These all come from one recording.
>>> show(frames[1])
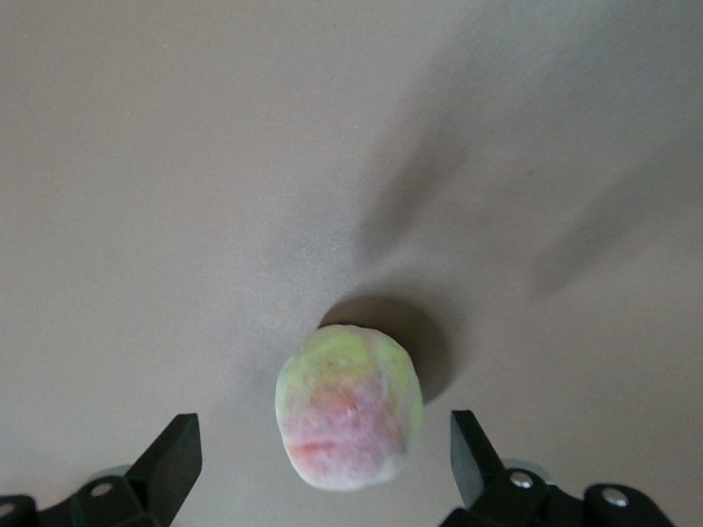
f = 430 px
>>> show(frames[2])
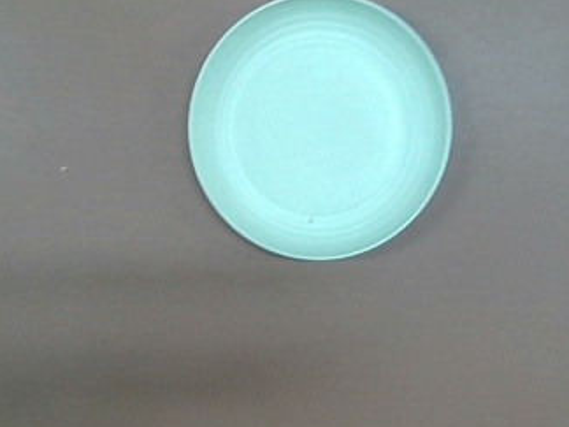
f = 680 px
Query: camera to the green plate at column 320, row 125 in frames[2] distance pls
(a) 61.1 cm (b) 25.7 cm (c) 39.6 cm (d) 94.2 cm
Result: (a) 61.1 cm
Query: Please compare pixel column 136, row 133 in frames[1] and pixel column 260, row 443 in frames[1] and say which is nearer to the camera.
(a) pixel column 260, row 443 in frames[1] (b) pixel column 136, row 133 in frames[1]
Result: (b) pixel column 136, row 133 in frames[1]
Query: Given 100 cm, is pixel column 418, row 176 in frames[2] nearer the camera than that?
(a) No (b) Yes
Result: (b) Yes
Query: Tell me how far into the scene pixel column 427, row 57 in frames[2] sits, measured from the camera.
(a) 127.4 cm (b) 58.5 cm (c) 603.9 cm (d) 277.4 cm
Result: (b) 58.5 cm
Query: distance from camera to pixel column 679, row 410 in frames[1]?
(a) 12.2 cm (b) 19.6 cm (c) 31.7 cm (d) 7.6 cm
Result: (b) 19.6 cm
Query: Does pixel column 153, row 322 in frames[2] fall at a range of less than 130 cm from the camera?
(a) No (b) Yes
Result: (b) Yes
